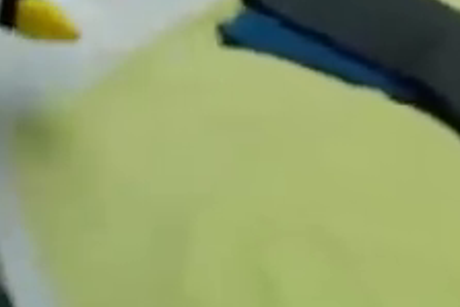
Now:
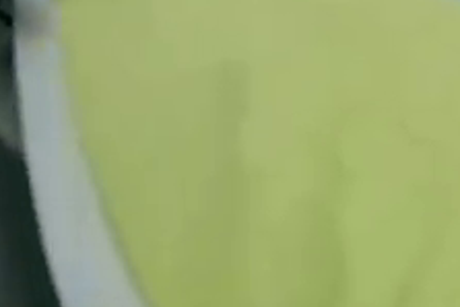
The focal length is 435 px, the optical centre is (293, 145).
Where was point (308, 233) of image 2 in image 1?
out of view
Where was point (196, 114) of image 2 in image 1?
[148, 264]
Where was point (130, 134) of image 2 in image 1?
[98, 291]
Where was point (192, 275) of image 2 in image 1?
out of view
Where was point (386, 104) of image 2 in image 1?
[307, 222]
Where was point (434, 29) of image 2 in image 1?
[345, 132]
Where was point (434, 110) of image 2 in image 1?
[351, 218]
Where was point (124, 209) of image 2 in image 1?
out of view
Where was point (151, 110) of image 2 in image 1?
[110, 266]
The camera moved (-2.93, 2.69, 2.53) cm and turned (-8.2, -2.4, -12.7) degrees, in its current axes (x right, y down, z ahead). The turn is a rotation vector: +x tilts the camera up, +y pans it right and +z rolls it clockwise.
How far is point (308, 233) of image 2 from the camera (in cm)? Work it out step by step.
Same point in image 1: out of view, so can't triangulate
Estimated depth: about 14.6 cm
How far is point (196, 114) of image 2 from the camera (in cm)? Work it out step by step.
Same point in image 1: (148, 264)
Lens distortion: too large to triangulate
Estimated depth: about 18.2 cm
